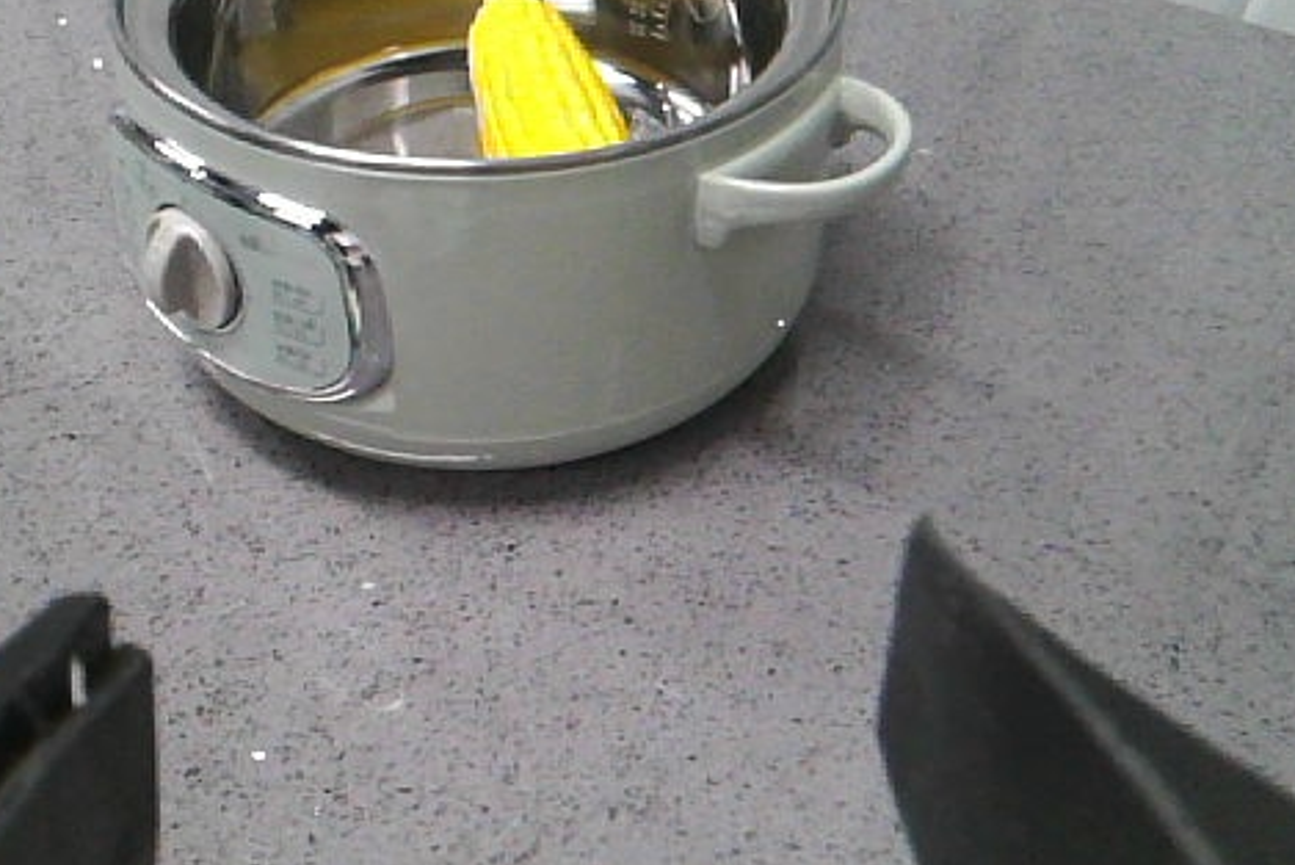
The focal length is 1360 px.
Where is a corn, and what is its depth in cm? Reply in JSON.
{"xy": [542, 98], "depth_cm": 45.5}
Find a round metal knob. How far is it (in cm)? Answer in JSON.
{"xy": [189, 272], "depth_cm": 40.4}
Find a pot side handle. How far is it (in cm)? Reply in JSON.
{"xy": [727, 203], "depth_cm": 37.5}
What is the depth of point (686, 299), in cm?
40.3
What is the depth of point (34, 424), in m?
0.479
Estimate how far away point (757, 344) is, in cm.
44.4
